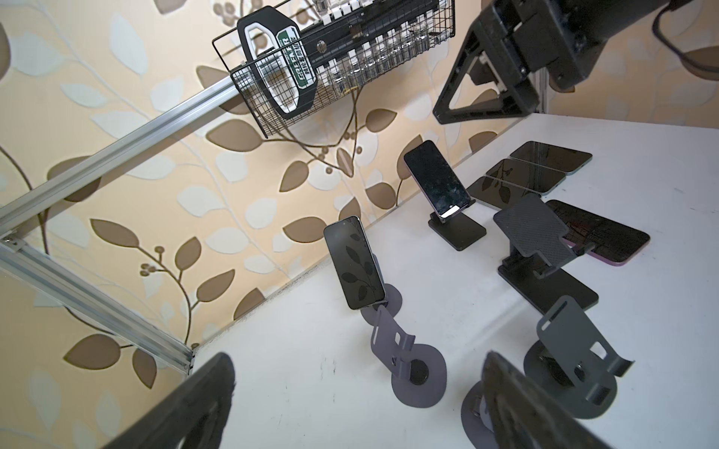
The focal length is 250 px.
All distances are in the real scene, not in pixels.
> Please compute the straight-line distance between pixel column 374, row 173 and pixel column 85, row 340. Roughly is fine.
approx. 69 cm
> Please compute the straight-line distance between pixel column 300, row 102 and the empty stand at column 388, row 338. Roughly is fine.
approx. 36 cm
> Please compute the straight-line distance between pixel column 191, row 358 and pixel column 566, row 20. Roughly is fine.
approx. 87 cm
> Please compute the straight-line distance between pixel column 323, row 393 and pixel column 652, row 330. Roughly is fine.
approx. 45 cm
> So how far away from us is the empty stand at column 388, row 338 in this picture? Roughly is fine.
approx. 33 cm
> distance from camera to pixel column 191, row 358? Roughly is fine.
approx. 65 cm
